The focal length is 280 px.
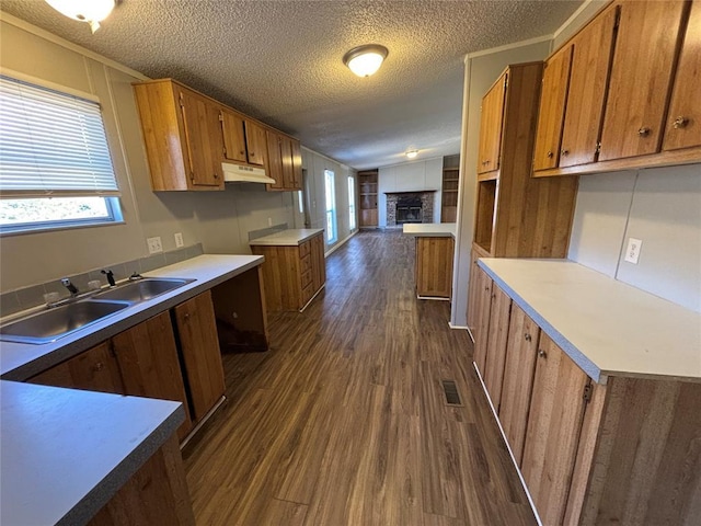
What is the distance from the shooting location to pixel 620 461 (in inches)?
34.3

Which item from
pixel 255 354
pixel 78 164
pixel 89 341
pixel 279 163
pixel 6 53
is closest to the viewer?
pixel 89 341

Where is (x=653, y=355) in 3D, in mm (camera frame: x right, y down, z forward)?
(926, 283, 851)

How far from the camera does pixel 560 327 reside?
104 centimetres

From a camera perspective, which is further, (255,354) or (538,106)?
(255,354)

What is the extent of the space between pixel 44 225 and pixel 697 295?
3089mm

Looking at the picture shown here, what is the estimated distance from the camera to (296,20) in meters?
1.58

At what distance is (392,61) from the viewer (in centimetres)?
222

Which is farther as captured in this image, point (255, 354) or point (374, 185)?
point (374, 185)

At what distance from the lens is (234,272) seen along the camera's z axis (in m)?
2.08

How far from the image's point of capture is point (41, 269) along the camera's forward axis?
1478 mm

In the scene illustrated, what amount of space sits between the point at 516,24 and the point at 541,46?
447 mm

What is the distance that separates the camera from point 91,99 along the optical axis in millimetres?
1722

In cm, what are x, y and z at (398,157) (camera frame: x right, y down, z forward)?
(142, -316, 832)

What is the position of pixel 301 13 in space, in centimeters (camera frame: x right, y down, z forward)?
(-27, -137, 153)

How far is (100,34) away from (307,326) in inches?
108

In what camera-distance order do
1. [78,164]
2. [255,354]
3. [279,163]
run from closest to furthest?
[78,164], [255,354], [279,163]

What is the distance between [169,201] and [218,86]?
3.47 feet

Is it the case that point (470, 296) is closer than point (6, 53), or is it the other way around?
point (6, 53)

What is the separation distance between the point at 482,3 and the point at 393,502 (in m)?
2.74

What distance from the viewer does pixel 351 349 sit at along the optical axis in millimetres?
2691

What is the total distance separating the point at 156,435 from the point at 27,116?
75.0 inches

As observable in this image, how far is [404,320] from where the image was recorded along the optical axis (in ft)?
10.6
